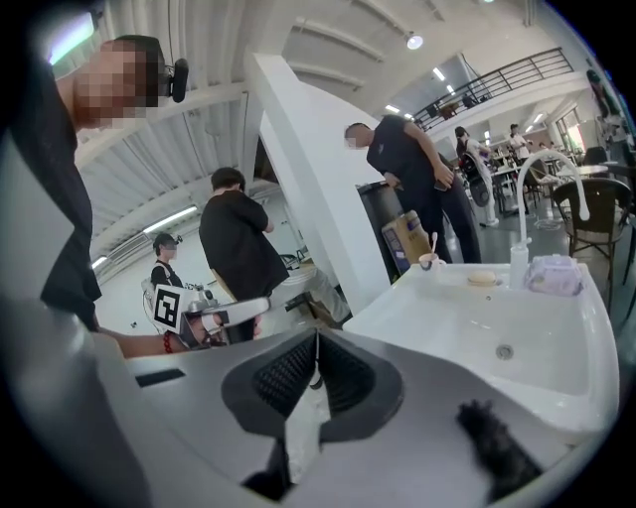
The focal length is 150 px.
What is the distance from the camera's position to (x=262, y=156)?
2.211m

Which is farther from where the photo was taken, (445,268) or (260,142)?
(260,142)

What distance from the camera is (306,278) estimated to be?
3.244ft

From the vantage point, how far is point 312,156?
701 millimetres

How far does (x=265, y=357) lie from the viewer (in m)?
0.068

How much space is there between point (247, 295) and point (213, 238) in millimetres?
400

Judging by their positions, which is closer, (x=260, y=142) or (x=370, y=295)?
(x=370, y=295)

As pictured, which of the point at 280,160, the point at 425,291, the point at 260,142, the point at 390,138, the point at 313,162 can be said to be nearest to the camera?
the point at 425,291

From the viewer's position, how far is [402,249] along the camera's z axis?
1008mm

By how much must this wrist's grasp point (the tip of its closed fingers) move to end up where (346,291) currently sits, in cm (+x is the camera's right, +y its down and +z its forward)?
(18.0, 19.2, 85.0)

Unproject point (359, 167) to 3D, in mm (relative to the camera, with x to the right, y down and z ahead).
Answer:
(504, -1113, 1729)

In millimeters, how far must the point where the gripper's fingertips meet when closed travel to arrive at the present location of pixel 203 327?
195

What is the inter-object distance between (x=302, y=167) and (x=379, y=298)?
0.759m

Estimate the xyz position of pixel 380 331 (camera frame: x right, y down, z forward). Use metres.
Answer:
(0.180, 0.233, 0.401)

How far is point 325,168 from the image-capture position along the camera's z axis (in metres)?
0.732

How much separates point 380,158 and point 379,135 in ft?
0.549

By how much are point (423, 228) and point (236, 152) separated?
2728 mm

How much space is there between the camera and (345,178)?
78.8 centimetres

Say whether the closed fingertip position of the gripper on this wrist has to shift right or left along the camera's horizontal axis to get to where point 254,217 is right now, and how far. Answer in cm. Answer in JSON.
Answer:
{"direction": "left", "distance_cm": 37.1}

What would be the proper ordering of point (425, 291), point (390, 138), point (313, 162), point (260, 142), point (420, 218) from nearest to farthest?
point (425, 291) → point (313, 162) → point (390, 138) → point (420, 218) → point (260, 142)

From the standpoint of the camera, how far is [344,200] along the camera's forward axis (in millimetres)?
776

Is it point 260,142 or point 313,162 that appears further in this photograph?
point 260,142

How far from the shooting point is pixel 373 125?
218.3cm

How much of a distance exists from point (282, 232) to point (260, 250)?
322.0 cm

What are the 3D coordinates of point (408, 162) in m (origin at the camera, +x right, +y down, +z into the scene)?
(0.586, -0.606, 0.811)

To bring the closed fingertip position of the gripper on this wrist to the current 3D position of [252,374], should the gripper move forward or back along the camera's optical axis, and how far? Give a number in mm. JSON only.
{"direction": "back", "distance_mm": 52}

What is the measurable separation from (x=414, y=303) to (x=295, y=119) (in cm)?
104.2
